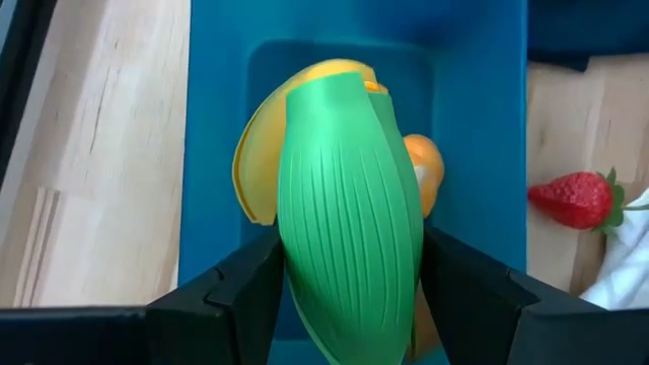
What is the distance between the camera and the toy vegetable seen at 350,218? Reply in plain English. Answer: Along the camera's viewing axis, the toy vegetable seen at 350,218 is 8.2 cm out.
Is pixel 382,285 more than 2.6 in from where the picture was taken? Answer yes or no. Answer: Yes.
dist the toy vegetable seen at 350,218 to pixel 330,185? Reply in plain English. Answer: In the real scene, the toy vegetable seen at 350,218 and pixel 330,185 are separated by 1.0 cm, point to point.
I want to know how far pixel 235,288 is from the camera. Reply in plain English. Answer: In camera coordinates, pixel 235,288 has a depth of 6.4 cm.
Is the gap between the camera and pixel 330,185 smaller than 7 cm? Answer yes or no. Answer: No.
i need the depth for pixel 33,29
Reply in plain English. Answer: Pixel 33,29 lies at roughly 17.0 cm from the camera.
